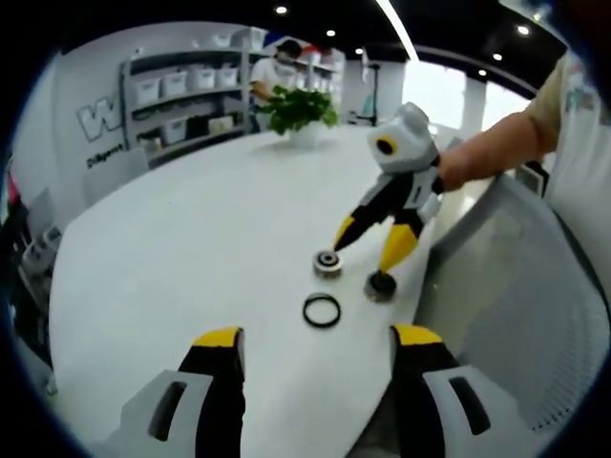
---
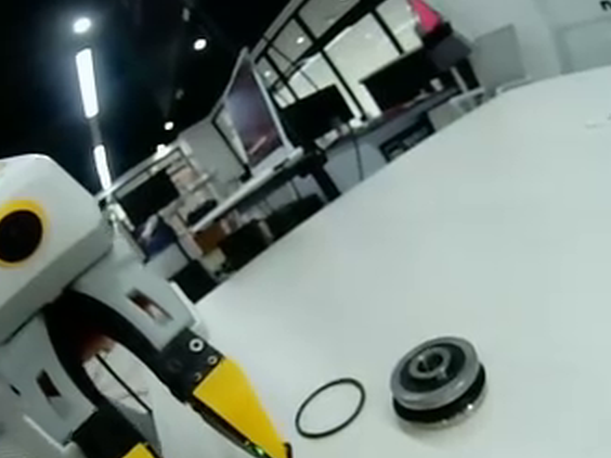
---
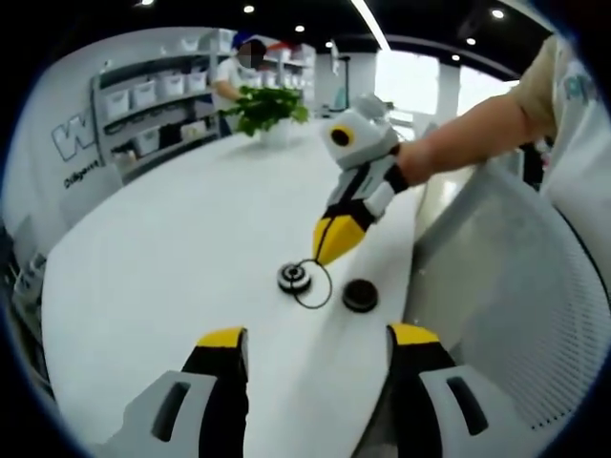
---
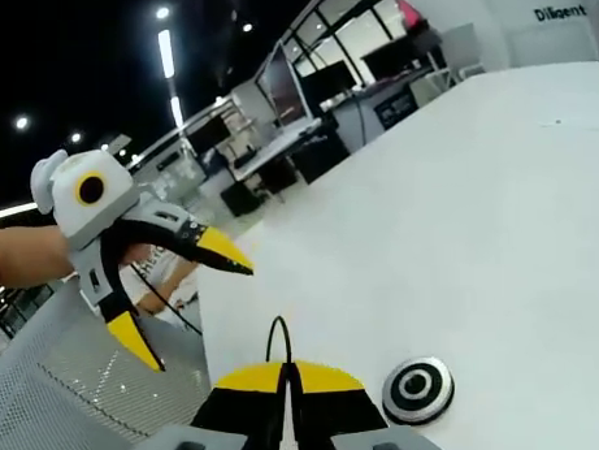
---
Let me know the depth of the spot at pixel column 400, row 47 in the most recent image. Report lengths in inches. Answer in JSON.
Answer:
{"value_in": 87.7}
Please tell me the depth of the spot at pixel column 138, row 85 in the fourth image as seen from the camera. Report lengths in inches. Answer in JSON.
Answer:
{"value_in": 108.0}
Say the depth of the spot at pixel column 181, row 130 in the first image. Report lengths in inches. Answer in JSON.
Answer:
{"value_in": 66.3}
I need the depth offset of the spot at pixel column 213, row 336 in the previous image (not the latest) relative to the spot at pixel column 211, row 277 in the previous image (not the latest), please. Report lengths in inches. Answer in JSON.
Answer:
{"value_in": -7.1}
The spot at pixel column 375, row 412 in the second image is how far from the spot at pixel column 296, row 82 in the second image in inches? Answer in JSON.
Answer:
{"value_in": 177.5}
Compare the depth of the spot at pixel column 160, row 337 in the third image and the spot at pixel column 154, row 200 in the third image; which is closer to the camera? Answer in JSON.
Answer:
{"value": "spot at pixel column 160, row 337 in the third image"}
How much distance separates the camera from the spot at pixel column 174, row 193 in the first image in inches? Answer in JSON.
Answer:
{"value_in": 19.8}
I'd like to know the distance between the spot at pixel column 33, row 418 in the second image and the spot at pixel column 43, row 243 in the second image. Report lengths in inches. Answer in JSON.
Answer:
{"value_in": 2.8}
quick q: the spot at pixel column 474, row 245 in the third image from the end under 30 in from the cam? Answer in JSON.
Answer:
{"value": true}
